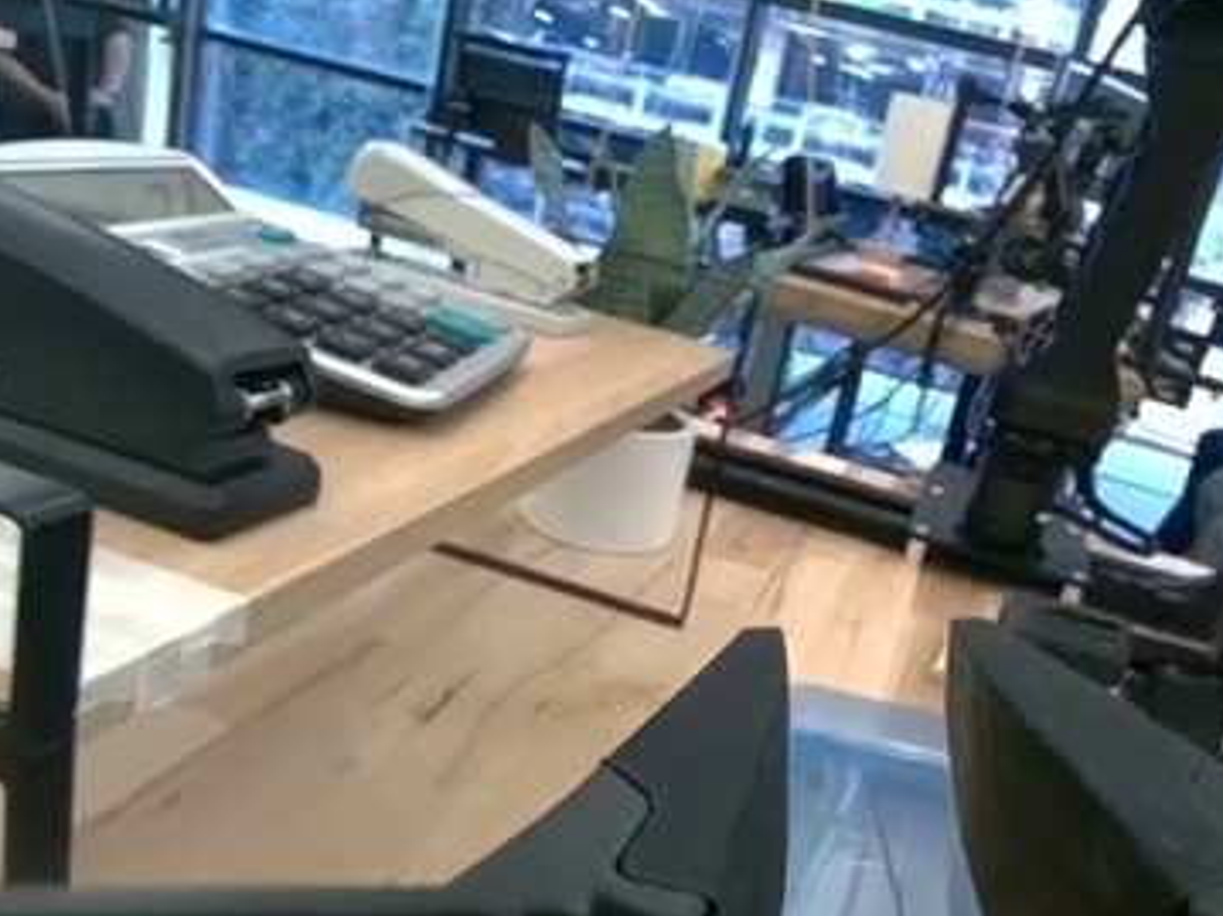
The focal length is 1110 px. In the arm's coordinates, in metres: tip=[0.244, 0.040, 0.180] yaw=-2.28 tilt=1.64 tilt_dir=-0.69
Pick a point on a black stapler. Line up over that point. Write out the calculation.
Black stapler: pixel (66, 362)
Going straight down, the gripper lands: below the picture
Gap right in the picture ≈ -0.147 m
Gap up in the picture ≈ 0.115 m
Picture right, in the arm's axes = (cos(yaw), sin(yaw)) = (cos(-2.28), sin(-2.28)) = (-0.651, -0.759)
Picture up, in the arm's axes = (-sin(yaw), cos(yaw)) = (0.759, -0.651)
Move = gap right × picture right + gap up × picture up = -0.147 × (-0.651, -0.759) + 0.115 × (0.759, -0.651) = (0.183, 0.037) m
Goal = tip + move = (0.244, 0.040) + (0.183, 0.037) = (0.427, 0.077) m
Distance to move = √(0.183² + 0.037²) = 0.187 m
Lined up before moving (within 0.02 m)? 0.187 ≥ 0.02, so no
